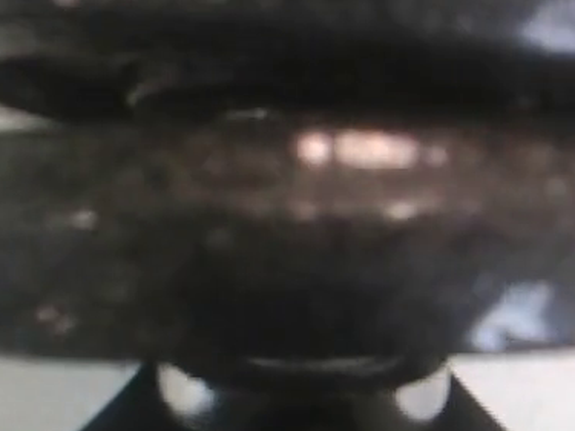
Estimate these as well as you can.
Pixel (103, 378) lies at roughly 155mm from the camera.
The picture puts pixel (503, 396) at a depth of 178mm.
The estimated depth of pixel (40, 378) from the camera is 152mm.
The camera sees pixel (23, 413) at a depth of 148mm.
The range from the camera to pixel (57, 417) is 149mm.
